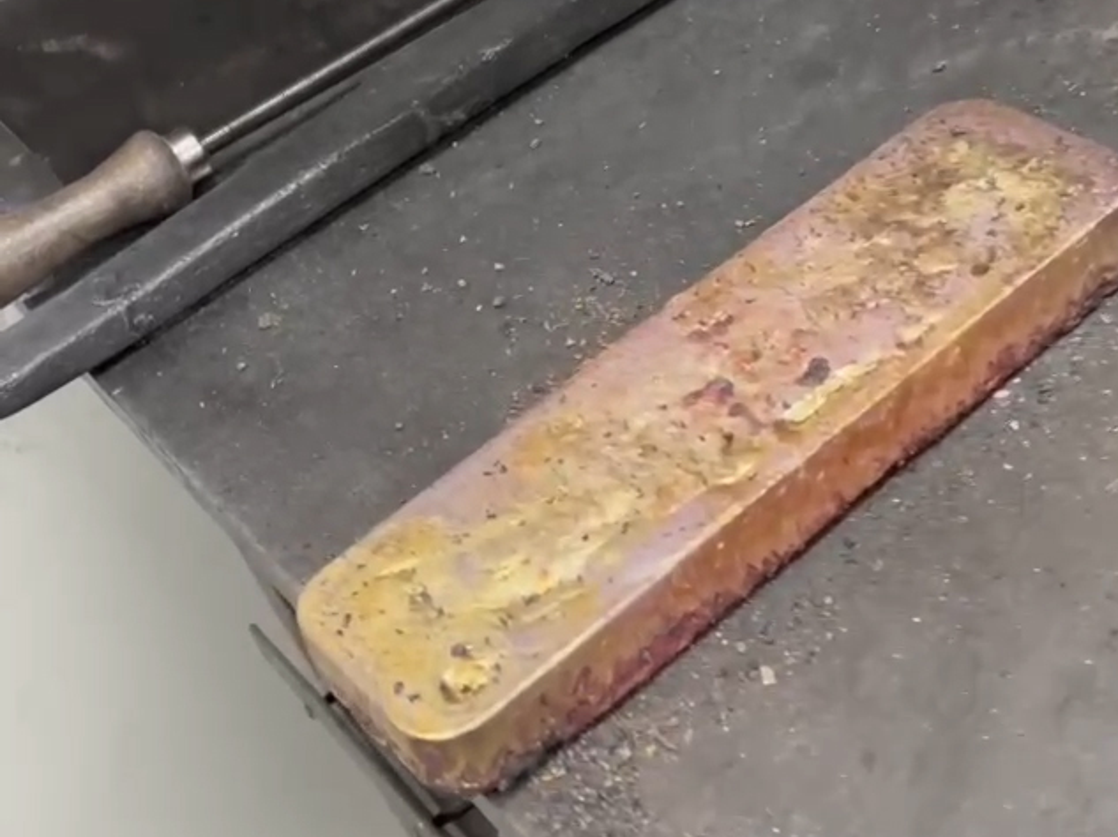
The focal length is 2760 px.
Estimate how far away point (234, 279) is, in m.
0.906
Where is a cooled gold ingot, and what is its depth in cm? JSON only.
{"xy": [714, 444], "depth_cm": 75.6}
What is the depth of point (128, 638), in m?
1.244
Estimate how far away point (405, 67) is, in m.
0.945
